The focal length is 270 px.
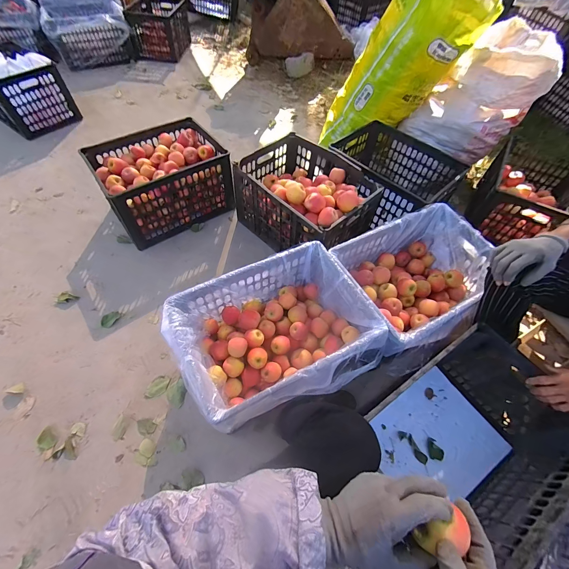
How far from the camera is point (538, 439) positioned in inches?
29.43

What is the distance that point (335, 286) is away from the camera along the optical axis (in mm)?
834

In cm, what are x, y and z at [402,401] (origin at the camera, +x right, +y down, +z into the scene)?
(36.9, 36.7, 85.3)

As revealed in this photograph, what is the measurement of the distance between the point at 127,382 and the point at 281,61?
259.9cm

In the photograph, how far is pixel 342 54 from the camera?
2.208m

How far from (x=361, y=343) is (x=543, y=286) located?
17.01 inches

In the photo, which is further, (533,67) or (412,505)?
(533,67)

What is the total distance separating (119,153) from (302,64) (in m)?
1.754

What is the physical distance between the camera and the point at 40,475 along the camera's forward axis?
0.705 m

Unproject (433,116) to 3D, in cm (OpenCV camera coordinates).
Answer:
(67.0, -75.7, 128.1)

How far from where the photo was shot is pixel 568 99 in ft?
5.752

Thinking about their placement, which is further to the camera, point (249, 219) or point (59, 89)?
point (59, 89)

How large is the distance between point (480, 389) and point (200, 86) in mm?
2487

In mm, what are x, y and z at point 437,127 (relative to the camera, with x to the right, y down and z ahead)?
(677, -698, 1259)

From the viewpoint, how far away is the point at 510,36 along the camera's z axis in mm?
1212

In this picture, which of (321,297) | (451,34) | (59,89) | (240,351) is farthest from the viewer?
(59,89)

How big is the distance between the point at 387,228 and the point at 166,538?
914 mm

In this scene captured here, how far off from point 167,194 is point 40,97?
3.938 ft

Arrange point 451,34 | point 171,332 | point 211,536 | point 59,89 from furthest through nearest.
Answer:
point 59,89 > point 451,34 > point 171,332 > point 211,536

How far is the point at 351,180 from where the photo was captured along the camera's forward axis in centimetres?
113.1

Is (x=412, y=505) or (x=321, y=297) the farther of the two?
(x=321, y=297)

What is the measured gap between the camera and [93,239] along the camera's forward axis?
115.5 centimetres

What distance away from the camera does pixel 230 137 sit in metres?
1.696
